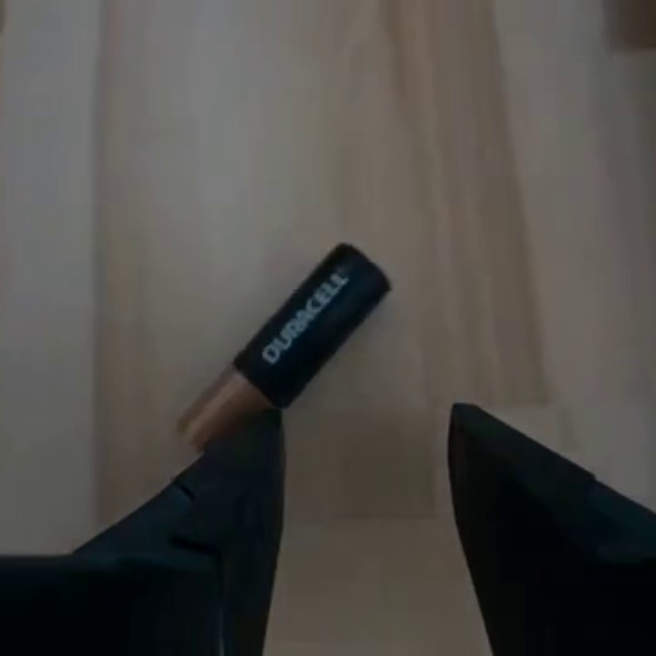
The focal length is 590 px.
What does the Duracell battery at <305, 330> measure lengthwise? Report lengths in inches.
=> 2 inches.
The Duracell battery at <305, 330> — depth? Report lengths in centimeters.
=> Somewhere near 11 centimeters.
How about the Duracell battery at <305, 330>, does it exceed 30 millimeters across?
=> No
